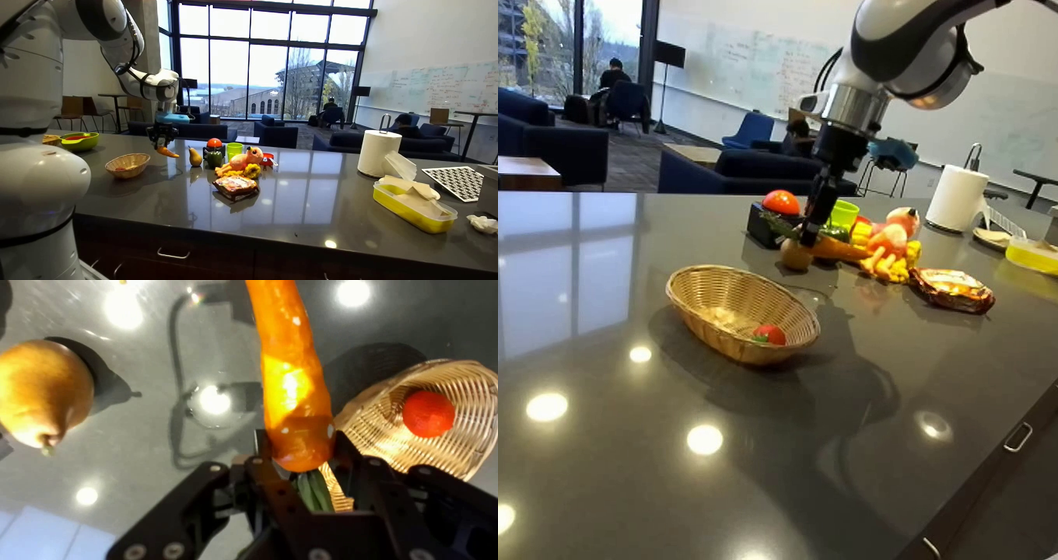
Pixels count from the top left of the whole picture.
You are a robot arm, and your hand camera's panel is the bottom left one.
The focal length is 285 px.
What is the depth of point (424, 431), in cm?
27.8
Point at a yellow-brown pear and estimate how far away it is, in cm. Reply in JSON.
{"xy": [43, 388], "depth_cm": 18.0}
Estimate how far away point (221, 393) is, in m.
0.27
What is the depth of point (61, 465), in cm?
28.4
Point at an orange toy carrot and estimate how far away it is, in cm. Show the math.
Location: (290, 369)
Endpoints: (261, 377), (322, 370)
Span in the image = √((322 − 261)² + (377 − 370)²) = 61 px
Real span ≈ 3.2 cm
Distance = focal length × real span ÷ span in the image = 285 × 3.2 ÷ 61 = 15.0 cm
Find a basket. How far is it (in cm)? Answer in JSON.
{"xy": [476, 447], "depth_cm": 28.6}
